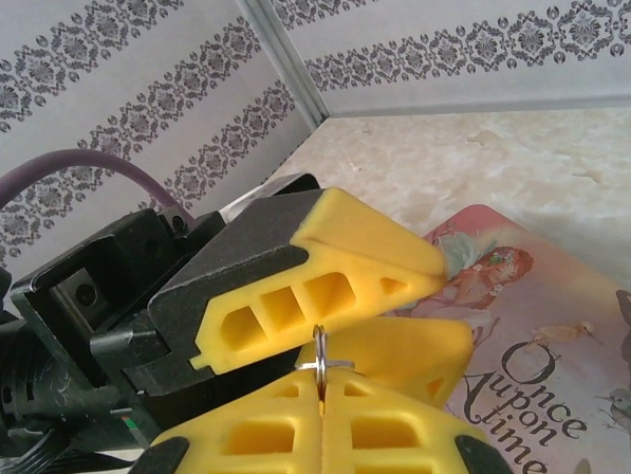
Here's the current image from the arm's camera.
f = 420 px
Is the distance from the camera to point [28, 408] greater than the distance to point [119, 62]? Answer yes or no.
=> no
Is the distance from the camera to point [609, 119] greater than the distance to point [296, 339]? Answer yes or no.
=> yes
Is the distance from the camera to point [527, 141] greater than the distance to point [347, 307]? Answer yes or no.
=> yes
From where this photo was taken, how far away is point [77, 369]?
=> about 112 mm
How distant is point [28, 408] from point [609, 119]?
=> about 556 mm
How distant is point [296, 339] from point [347, 307]?
=> about 15 mm
Estimate the real-world distance between point [527, 141] and point [119, 62].
=> about 605 mm
